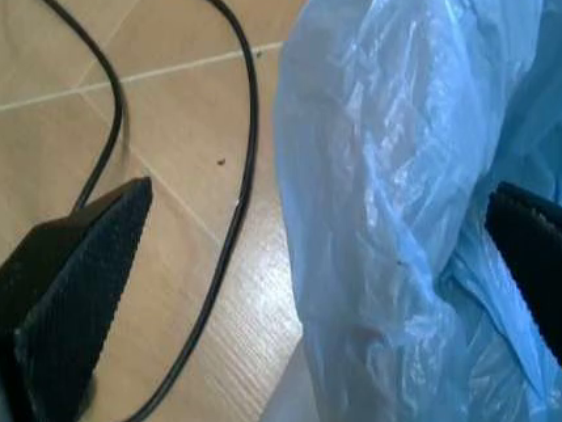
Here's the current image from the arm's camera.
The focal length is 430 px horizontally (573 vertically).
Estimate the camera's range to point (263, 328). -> 31.2 cm
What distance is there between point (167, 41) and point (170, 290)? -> 16.3 cm
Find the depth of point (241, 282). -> 32.0 cm
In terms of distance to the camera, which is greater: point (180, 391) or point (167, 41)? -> point (167, 41)
